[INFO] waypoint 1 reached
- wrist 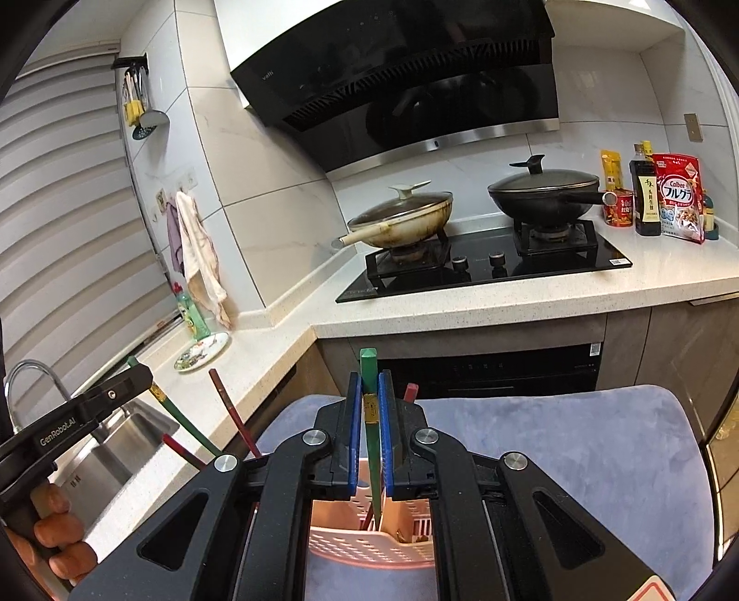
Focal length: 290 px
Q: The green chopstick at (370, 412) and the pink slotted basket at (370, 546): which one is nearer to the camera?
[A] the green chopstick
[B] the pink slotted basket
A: [A]
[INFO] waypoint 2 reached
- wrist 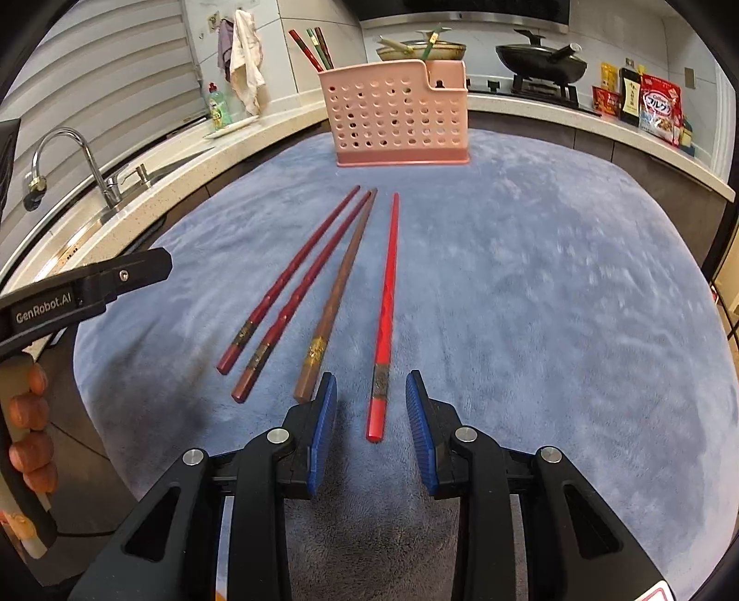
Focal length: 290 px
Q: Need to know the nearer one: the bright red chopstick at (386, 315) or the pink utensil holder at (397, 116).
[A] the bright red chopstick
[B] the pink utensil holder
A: [A]
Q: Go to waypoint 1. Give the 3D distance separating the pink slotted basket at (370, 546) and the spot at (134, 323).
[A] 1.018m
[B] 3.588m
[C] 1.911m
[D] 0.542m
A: [A]
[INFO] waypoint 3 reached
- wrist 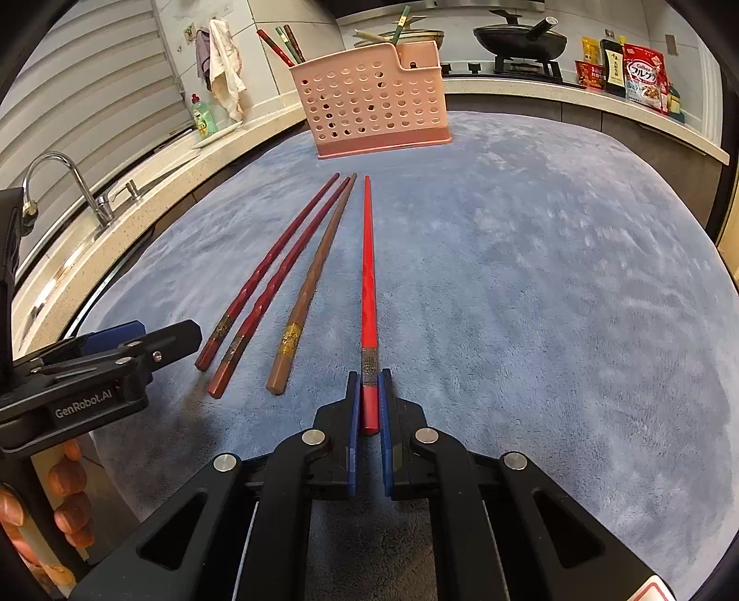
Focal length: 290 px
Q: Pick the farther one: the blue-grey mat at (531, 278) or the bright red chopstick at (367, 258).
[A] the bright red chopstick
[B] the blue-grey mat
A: [A]
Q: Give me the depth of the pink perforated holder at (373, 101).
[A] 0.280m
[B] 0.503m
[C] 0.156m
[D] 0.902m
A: [A]
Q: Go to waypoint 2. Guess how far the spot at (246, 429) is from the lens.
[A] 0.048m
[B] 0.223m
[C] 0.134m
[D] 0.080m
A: [C]
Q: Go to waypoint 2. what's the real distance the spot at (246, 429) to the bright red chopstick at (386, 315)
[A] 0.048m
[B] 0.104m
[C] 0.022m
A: [B]
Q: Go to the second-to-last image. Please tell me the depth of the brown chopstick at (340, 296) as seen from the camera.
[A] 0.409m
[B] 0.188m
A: [B]
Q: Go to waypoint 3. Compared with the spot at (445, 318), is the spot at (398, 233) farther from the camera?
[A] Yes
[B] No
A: [A]
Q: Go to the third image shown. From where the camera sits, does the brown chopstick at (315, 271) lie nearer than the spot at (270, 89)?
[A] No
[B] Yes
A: [B]
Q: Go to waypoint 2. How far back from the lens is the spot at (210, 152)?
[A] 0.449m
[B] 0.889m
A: [A]
